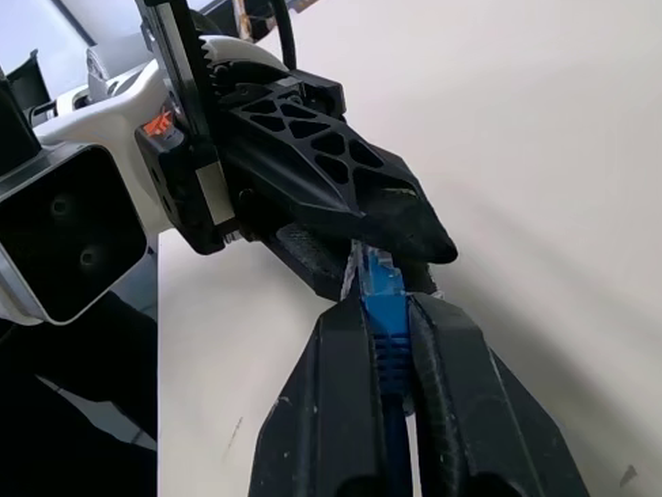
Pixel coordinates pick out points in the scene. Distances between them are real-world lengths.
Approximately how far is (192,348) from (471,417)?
25.1 cm

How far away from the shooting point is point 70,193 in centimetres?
14.7

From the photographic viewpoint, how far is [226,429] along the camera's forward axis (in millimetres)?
240

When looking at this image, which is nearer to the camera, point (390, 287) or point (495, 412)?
point (495, 412)

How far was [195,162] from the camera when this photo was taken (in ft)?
0.488

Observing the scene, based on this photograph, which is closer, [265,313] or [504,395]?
[504,395]

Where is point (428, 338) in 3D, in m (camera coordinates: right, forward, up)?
(0.014, 0.075, -0.013)

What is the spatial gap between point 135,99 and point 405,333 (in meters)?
0.136

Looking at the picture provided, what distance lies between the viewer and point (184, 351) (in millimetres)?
295

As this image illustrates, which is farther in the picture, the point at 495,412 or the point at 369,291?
the point at 369,291

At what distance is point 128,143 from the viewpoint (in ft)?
0.593

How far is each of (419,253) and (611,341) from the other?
10.7 centimetres

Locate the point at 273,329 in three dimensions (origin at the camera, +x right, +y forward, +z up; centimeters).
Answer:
(-2.9, 26.8, -4.1)

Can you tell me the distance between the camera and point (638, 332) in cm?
17.2

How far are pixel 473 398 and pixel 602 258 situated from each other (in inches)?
6.18

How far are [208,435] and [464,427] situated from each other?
0.677 ft

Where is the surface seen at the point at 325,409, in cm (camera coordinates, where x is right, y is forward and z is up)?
(-0.1, 6.4, -1.9)

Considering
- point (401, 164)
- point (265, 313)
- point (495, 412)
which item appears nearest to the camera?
point (495, 412)

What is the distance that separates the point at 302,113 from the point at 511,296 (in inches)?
4.53

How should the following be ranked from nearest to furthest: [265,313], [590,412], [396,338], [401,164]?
[396,338] → [401,164] → [590,412] → [265,313]

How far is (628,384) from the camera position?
16.3cm

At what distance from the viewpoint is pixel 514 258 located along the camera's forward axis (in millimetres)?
218

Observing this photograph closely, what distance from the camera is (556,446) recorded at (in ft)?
0.205
